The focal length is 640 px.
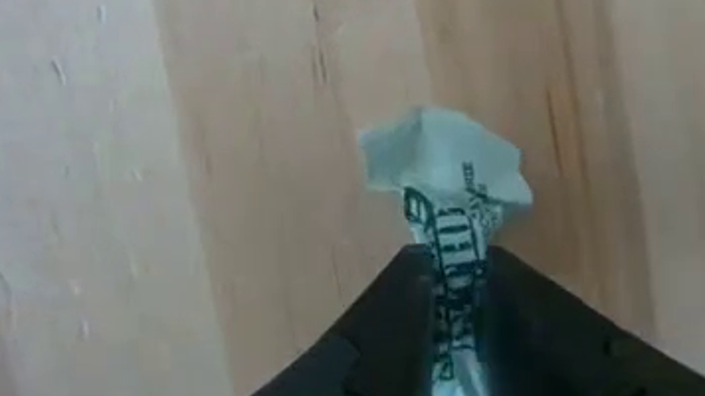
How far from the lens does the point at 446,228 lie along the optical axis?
0.336 feet

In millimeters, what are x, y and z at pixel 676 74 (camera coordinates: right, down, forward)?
(59, -23, 113)

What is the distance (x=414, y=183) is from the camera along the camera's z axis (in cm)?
10.9

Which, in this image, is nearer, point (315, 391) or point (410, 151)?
point (315, 391)

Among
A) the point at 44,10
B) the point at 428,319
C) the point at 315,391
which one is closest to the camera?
the point at 315,391

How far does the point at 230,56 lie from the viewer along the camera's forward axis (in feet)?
0.361

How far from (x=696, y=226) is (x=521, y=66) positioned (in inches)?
1.77

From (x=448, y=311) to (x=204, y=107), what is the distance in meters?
0.053

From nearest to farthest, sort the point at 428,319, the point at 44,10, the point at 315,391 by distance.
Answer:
the point at 315,391 → the point at 428,319 → the point at 44,10

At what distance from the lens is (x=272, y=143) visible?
0.112m

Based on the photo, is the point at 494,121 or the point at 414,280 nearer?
the point at 414,280

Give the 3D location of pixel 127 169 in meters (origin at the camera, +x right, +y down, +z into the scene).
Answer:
(-0.038, -0.005, 0.112)

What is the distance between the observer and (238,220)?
0.372 ft

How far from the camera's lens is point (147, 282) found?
0.114 meters

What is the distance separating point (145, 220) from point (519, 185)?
65mm

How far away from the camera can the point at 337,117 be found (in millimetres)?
112

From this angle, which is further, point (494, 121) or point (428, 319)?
point (494, 121)

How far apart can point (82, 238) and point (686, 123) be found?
4.31 inches

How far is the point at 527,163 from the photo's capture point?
0.114 metres

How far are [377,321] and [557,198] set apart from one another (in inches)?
2.09

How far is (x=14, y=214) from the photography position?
0.369ft

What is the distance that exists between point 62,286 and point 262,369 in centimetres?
3.7

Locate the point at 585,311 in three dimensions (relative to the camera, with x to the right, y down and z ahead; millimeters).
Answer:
(29, 14, 79)
